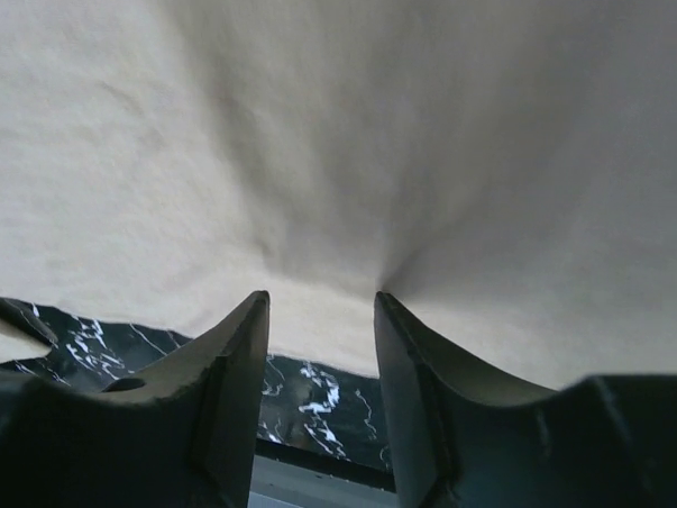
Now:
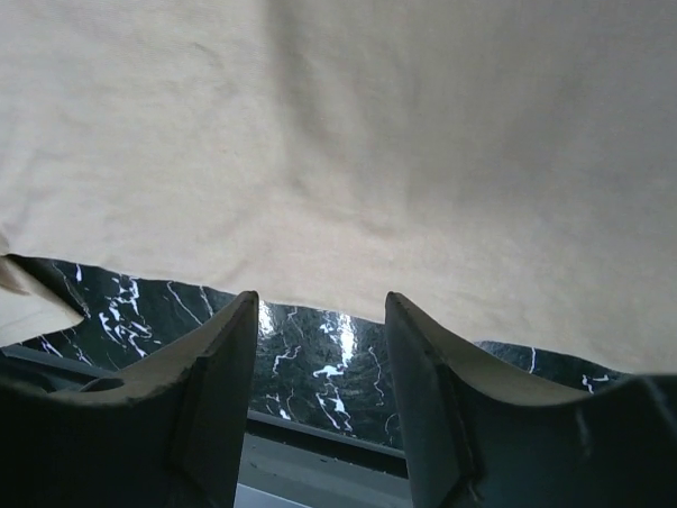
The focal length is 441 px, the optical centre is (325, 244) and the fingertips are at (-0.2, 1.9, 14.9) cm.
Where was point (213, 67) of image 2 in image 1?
[130, 113]
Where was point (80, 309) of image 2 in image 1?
[46, 341]
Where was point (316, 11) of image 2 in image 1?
[250, 52]
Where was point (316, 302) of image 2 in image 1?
[293, 352]
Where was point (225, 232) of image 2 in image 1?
[181, 283]
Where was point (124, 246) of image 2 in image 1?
[74, 291]
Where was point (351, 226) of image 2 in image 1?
[325, 286]
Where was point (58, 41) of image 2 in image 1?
out of view
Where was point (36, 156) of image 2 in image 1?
out of view
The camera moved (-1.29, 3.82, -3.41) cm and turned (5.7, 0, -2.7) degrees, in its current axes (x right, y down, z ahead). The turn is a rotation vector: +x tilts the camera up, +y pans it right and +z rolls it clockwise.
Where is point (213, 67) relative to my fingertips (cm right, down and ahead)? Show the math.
In image 1: (130, 113)
Lens distortion: small
With the camera's turn undone = (130, 113) rotated by (-5.7, 0, 2.7) degrees = (140, 151)
Disparity in y = 151 − 67 = 84 px
Pixels from centre = 151 − 244 = -93 px
Depth = (focal length × move down − pixels from centre × move ahead) / disparity = (441 × 3.82 − (-93) × (-3.41)) / 84 = (1684.62 − 317.13) / 84 = 1367.49 / 84 = 16.3 cm
Right of the camera = (x − centre x) × depth / focal length = (213 − 325) × 16.3 / 441 = -4.1 cm
Down from the camera = (y − centre y) × depth / focal length = (67 − 244) × 16.3 / 441 = -6.5 cm
Offset = (right, down, depth) − fingertips = (-4.1, -6.5, 16.3) − (-0.2, 1.9, 14.9) = (-3.9, -8.4, 1.4) cm
If I closed now, would that point be between the fingertips? no
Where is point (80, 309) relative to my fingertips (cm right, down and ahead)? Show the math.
In image 1: (46, 341)
Lens distortion: small
With the camera's turn undone = (46, 341) rotated by (-5.7, 0, 2.7) degrees = (33, 374)
Disparity in y = 374 − 309 = 65 px
Pixels from centre = 374 − 244 = 130 px
Depth = (focal length × move down − pixels from centre × move ahead) / disparity = (441 × 3.82 − 130 × (-3.41)) / 65 = (1684.62 − (-443.3)) / 65 = 2127.92 / 65 = 32.7 cm
Right of the camera ≈ -18.4 cm
Down from the camera ≈ 4.9 cm
Offset = (right, down, depth) − fingertips = (-18.4, 4.9, 32.7) − (-0.2, 1.9, 14.9) = (-18.2, 3.0, 17.8) cm
If I closed now, would that point be between the fingertips? no
